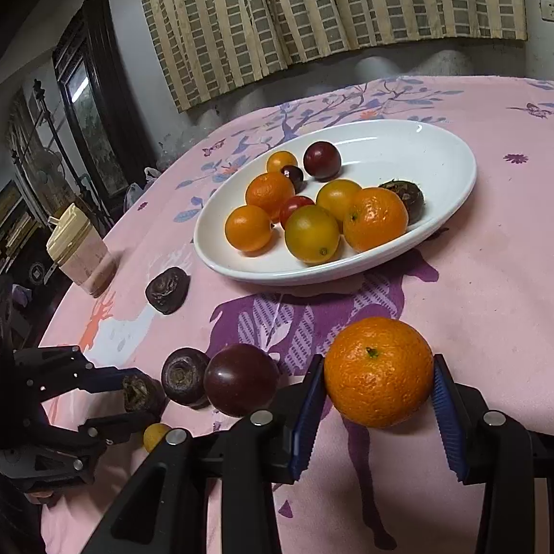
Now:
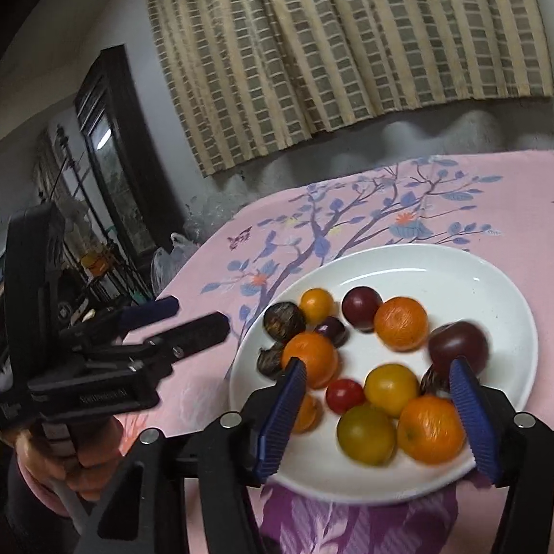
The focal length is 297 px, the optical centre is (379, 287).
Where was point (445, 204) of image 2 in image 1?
[406, 106]
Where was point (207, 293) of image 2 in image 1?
[181, 188]
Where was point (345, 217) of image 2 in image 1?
[314, 118]
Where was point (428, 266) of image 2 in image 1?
[384, 136]
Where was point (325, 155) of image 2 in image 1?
[300, 87]
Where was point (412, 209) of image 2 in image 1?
[376, 109]
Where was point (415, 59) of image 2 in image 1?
[392, 0]
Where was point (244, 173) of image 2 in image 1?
[218, 107]
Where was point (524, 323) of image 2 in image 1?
[465, 158]
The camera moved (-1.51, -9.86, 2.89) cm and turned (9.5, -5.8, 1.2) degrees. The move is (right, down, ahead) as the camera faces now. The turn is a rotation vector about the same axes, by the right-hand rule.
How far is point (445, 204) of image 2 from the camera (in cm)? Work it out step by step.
Same point in image 1: (406, 106)
Lens distortion: too large to triangulate
Depth: about 42.0 cm
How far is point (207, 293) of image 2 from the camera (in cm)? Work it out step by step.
Same point in image 1: (181, 188)
Lens distortion: too large to triangulate
Depth: about 42.9 cm
